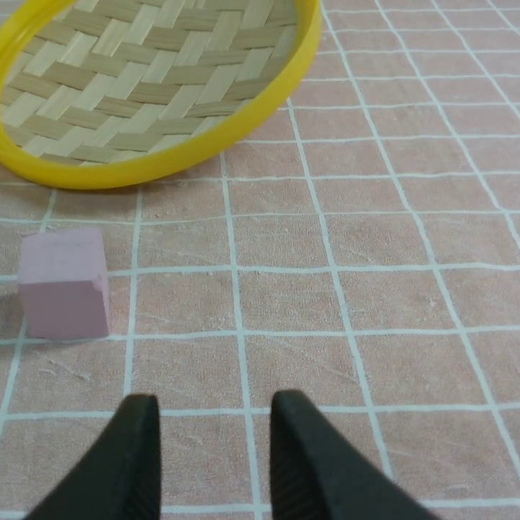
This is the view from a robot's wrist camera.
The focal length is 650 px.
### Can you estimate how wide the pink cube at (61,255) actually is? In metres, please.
The pink cube at (61,255): about 0.04 metres.

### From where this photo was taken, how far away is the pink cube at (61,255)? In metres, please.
The depth is 0.27 metres.

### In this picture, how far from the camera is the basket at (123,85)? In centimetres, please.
It's 42 centimetres away.

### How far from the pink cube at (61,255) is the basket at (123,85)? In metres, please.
Looks like 0.19 metres.

